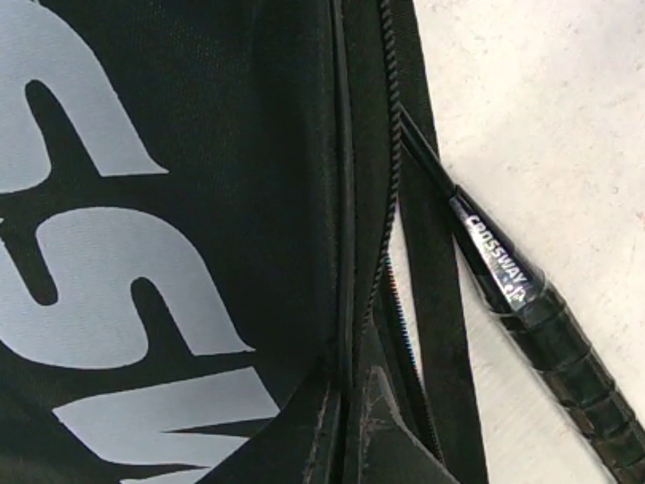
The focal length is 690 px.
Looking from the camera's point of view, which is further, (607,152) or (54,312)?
(607,152)

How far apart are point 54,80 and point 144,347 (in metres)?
0.08

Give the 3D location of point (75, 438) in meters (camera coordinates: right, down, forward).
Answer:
(-0.080, 0.065, 0.227)

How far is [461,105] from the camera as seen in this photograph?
0.24 metres

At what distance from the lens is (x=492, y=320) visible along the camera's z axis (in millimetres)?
268

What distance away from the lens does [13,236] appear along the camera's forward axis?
201mm

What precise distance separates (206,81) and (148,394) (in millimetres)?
103

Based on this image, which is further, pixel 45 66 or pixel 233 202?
pixel 233 202

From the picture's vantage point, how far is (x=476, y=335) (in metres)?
0.27

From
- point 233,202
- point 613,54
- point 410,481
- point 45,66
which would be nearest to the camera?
point 410,481

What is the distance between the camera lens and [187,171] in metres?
0.20

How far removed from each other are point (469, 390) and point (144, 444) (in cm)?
12.8

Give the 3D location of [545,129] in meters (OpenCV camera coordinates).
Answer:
(0.081, -0.041, 0.249)

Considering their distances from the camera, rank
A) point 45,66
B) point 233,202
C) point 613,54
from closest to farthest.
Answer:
point 45,66 < point 233,202 < point 613,54

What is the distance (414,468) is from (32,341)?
0.527 feet

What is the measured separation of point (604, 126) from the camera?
0.839 ft

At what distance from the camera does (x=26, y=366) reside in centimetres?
21.5

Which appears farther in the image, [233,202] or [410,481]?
[233,202]

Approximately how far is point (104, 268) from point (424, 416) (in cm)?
13.5

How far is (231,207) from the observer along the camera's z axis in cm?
21.1

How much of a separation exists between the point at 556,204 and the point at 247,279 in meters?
0.12

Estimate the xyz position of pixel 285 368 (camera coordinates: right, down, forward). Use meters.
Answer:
(-0.012, 0.044, 0.236)

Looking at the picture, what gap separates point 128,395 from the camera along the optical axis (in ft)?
0.74
